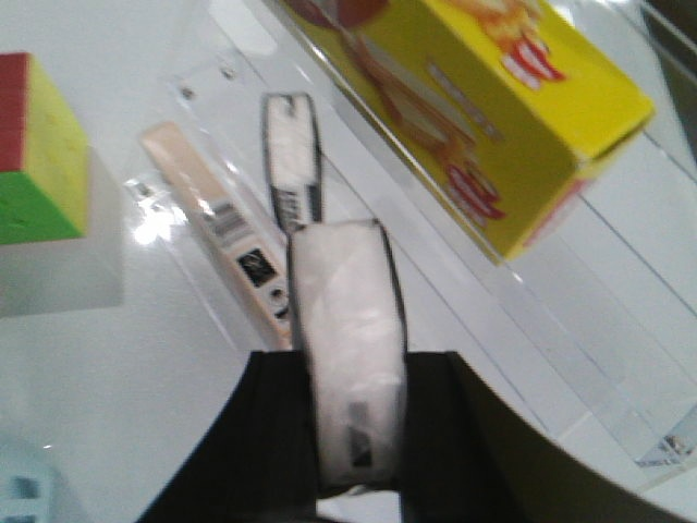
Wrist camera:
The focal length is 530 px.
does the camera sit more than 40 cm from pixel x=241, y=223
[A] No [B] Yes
[A]
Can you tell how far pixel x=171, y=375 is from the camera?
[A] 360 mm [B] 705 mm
[A]
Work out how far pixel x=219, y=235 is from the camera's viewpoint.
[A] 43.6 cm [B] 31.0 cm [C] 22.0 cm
[B]
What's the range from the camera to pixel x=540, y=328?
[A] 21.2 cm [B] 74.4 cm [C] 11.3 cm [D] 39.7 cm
[D]
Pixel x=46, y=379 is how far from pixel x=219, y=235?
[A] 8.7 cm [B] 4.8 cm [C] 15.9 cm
[C]
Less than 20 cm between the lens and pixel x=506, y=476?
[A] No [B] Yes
[B]
